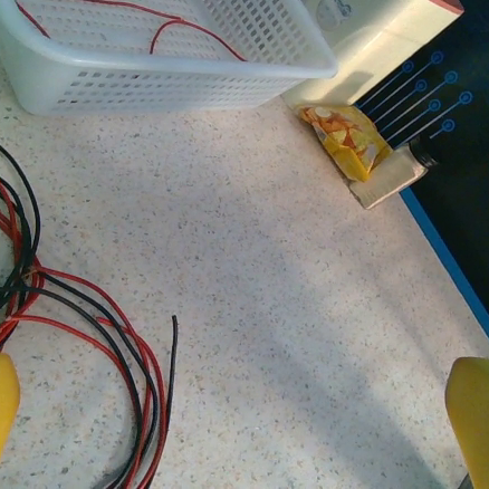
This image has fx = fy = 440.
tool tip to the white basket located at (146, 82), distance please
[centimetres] Approximately 28.7 centimetres
